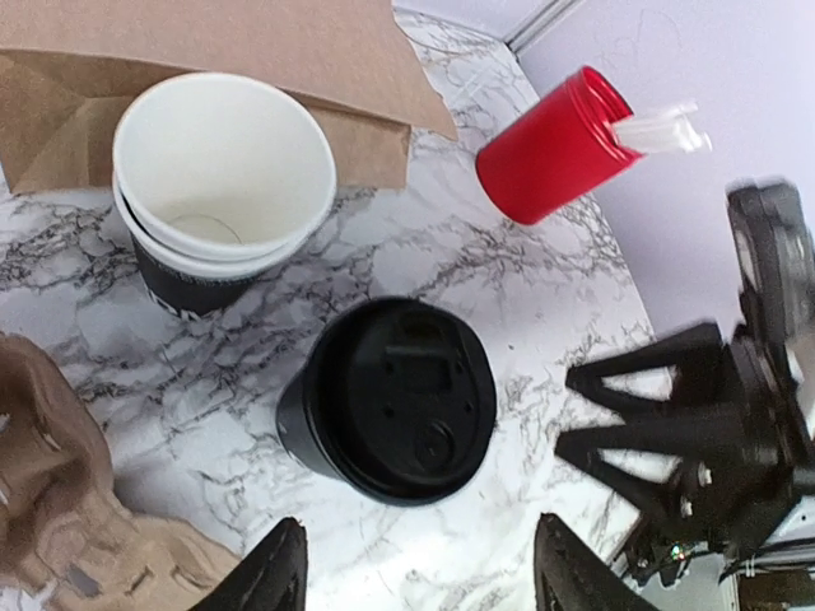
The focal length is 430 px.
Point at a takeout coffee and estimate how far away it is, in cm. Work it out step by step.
Position in the image: (389, 401)
Edges: (354, 488), (439, 309)
Size in pixels = √((439 − 354)² + (488 − 309)²) = 198 px
Physical size ≈ 7.9 cm
Depth = focal length × physical size / size in pixels = 430 × 7.9 / 198 = 17.2 cm
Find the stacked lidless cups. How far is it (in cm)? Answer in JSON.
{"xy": [223, 177], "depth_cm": 20.6}
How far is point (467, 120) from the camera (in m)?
0.465
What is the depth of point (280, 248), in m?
0.149
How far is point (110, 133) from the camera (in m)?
0.198
